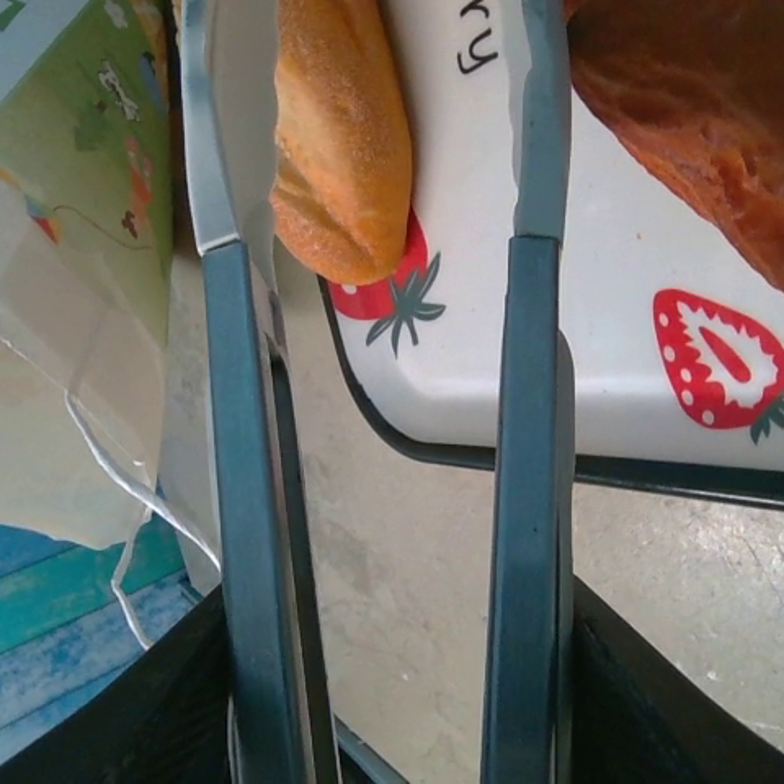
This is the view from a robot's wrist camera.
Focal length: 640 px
**False or true: from the camera, it is false that the long roll near column 342, row 131 is right of the darker brown pastry near column 750, row 147?**
true

**Someone behind the camera is looking at the darker brown pastry near column 750, row 147. Which way should they turn their head to see the long roll near column 342, row 131, right or left?**
left

**If a sensor reports each object's distance from the lens in meters, which reading would be higher, the long roll near column 342, row 131 or the darker brown pastry near column 750, row 147?**
the long roll

**When painting this scene from back to front, would the long roll near column 342, row 131 be painted after the darker brown pastry near column 750, row 147?**
no

